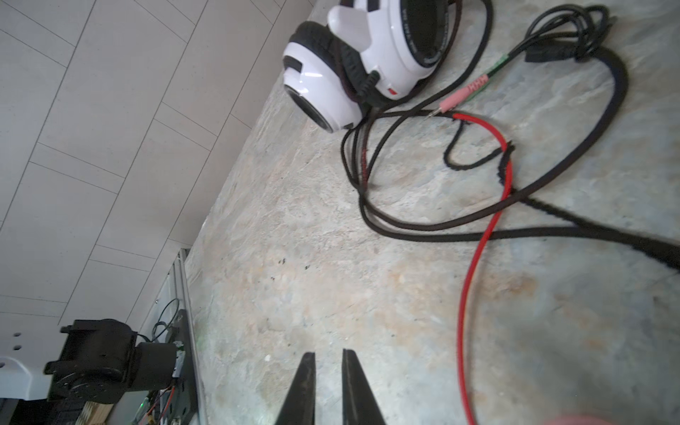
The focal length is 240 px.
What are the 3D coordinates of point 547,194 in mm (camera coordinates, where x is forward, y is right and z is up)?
(140, 129, 19)

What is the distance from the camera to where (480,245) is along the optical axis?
0.15 m

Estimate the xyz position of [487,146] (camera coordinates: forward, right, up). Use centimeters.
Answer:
(17.2, 11.5, 5.5)

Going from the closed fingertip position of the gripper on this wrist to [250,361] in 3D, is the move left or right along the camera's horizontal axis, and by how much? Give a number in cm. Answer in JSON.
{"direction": "left", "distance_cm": 9.0}

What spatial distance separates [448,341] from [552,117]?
0.483 feet

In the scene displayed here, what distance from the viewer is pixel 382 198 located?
8.79 inches

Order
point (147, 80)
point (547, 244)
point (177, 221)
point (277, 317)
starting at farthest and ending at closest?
point (177, 221)
point (147, 80)
point (277, 317)
point (547, 244)

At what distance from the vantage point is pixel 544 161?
0.15 meters

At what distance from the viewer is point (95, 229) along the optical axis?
52.8 cm

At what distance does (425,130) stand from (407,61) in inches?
2.15

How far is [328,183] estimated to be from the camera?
288mm

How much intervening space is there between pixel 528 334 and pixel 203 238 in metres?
0.57

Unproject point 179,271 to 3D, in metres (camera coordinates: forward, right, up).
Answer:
(0.585, -0.362, -0.097)

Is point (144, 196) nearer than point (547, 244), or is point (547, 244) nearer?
point (547, 244)

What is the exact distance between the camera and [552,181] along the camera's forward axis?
140mm

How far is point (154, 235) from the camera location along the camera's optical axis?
23.33 inches

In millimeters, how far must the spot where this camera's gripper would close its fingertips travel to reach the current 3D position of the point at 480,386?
100

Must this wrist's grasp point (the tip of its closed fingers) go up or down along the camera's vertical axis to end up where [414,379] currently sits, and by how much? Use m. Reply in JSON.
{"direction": "down", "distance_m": 0.042}

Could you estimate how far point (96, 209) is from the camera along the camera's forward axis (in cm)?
51.5

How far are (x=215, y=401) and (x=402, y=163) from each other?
34.8 cm

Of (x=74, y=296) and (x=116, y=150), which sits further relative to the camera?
(x=74, y=296)

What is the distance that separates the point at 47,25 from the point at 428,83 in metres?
0.61

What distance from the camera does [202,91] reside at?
531 mm

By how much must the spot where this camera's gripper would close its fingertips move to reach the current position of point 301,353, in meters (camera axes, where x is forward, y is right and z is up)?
(0.137, -0.024, -0.063)

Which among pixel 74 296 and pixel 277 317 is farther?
pixel 74 296

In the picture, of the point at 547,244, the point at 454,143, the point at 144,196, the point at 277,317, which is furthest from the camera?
the point at 144,196

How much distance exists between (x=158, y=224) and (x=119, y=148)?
172 millimetres
